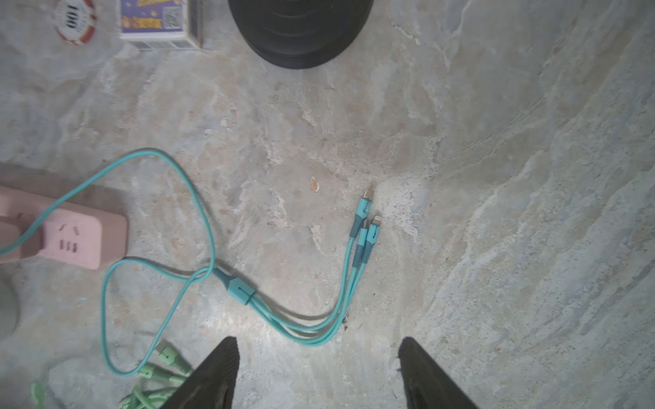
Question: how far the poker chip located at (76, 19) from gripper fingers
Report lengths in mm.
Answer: It's 327 mm.

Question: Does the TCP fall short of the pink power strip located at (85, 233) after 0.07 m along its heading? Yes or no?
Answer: Yes.

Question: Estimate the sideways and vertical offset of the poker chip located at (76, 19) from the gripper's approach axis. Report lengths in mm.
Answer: You'd move 219 mm left and 145 mm up.

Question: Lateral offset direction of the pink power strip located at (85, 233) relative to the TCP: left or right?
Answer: Pretty sure it's left.

